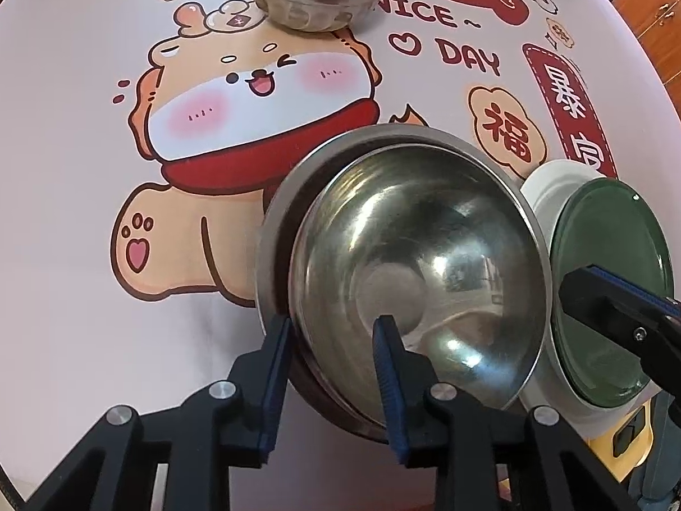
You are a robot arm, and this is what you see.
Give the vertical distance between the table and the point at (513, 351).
2.3 inches
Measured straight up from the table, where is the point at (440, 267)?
1.8 inches
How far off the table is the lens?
7.4 inches
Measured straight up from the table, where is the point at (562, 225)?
1.4 inches
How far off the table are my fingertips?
2.2 inches
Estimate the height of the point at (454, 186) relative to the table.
2.4 inches
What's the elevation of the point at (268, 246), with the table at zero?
2.1 inches
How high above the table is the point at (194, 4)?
0.0 inches
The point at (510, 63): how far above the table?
0.0 inches
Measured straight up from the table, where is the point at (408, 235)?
1.8 inches
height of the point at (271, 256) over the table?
2.1 inches
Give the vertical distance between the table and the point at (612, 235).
1.5 inches
